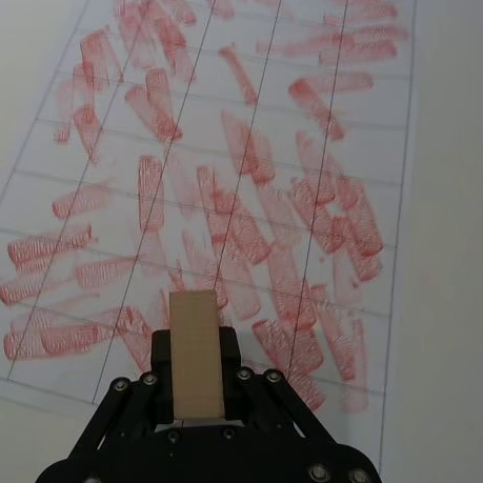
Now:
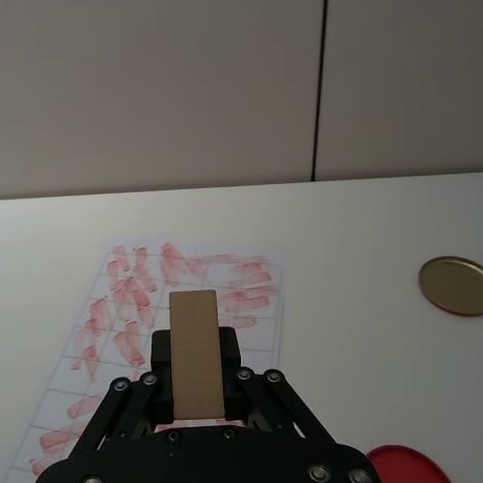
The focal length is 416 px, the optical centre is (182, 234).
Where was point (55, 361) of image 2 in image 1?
[24, 127]
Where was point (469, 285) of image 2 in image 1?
out of view
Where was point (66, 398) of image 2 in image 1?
[48, 186]
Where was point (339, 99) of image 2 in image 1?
out of view
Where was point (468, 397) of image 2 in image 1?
out of view
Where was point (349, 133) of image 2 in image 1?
out of view
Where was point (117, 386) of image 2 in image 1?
on the gripper
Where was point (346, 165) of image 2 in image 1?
out of view
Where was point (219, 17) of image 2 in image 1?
out of view
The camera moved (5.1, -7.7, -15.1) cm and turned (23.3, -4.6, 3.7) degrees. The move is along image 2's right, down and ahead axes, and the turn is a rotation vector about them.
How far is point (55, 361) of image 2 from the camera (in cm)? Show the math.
Same point in image 1: (24, 127)
Lens distortion: small
With the camera's turn undone = (24, 127) rotated by (-23.3, 4.6, -3.7) degrees = (63, 308)
Shift in y = 308 − 361 = -53 px
Pixels from centre = 308 − 234 = 74 px
Depth = (focal length × move down − pixels from centre × move ahead) / shift = (416 × (-7.7) − 74 × (-15.1)) / (-53) = (-3203.2 − (-1117.4)) / (-53) = -2085.8 / (-53) = 39.4 cm
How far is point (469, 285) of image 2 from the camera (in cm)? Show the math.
Same point in image 1: out of view, so can't triangulate
Estimated depth ≈ 36.8 cm
